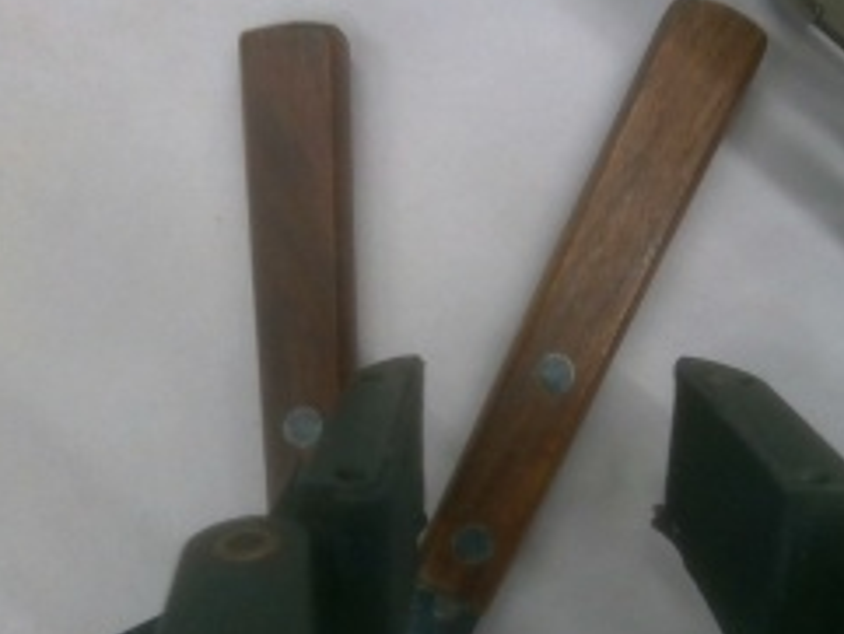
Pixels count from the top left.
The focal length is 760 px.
Operator: Next: overall length of the brown handle seen at (698, 64). Give it in mm. Roughly is fine. Write numbers in words.
Robot: Ninety-seven millimetres
Operator: How far is the brown handle seen at (698, 64) from where the picture was taken in mm? Roughly is fine. Write numbers in words.
Robot: One hundred thirteen millimetres
Operator: Judging by the image, how wide do you think the brown handle seen at (698, 64) is in mm? Roughly is fine. Write numbers in words.
Robot: Thirteen millimetres
